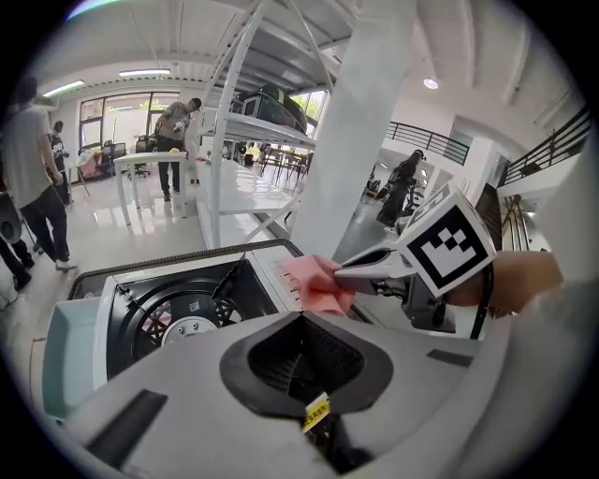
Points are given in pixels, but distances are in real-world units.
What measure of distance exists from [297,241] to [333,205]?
1.022ft

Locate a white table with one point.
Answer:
(149, 158)

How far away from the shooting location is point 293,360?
0.088m

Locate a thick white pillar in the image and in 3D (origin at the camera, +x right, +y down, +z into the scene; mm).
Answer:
(360, 132), at (271, -474, 503)

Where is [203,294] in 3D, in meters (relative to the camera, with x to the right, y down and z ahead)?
(-0.123, 0.070, 0.155)

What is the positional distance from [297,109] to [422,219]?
874mm

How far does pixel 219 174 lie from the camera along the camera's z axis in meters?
0.479

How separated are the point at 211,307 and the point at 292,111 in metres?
0.876

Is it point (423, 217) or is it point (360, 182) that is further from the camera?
point (360, 182)

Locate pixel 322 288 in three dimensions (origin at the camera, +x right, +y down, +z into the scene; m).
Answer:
(0.034, 0.071, 0.199)

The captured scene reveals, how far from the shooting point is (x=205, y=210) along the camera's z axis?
1438 mm

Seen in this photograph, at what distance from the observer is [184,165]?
1.226 m

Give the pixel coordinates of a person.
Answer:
[174, 126]

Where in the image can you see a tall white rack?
(245, 126)

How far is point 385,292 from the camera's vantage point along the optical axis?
0.486 ft

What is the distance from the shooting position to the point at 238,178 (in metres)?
1.156

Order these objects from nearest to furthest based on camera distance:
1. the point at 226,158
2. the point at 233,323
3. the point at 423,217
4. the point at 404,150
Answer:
the point at 423,217 → the point at 233,323 → the point at 226,158 → the point at 404,150

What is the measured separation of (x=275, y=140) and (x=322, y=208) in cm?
83.6

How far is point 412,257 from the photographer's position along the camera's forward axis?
9.8cm

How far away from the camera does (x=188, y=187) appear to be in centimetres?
215.8

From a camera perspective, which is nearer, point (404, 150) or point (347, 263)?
point (347, 263)
